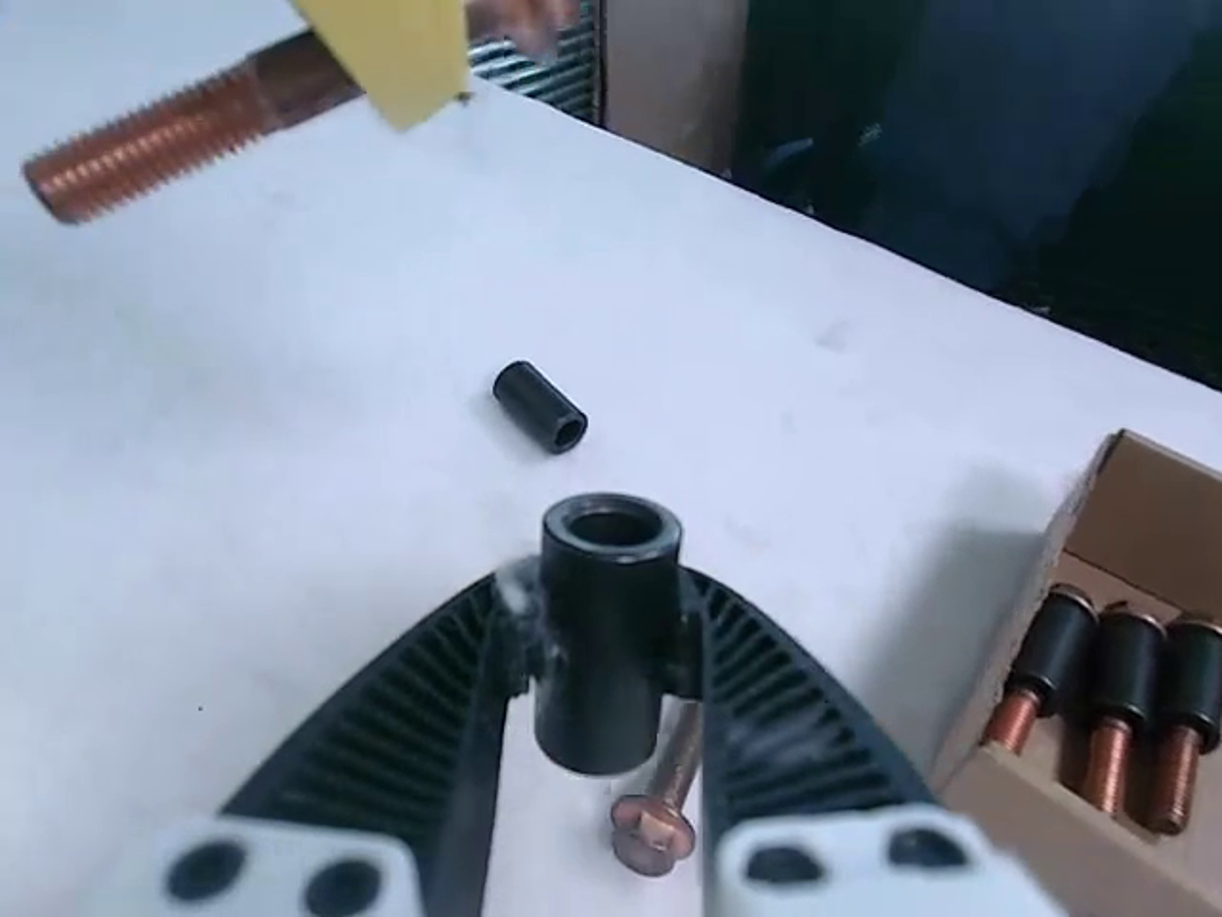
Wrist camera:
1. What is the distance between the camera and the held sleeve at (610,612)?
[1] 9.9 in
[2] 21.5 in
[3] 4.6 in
[3]
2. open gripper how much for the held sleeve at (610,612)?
0.7 in
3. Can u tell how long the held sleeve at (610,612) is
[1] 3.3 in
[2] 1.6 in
[2]
